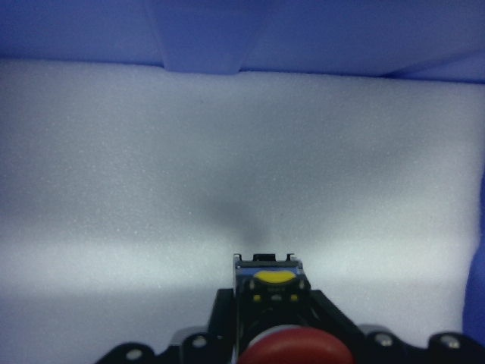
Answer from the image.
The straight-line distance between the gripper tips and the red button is 6.0 centimeters.
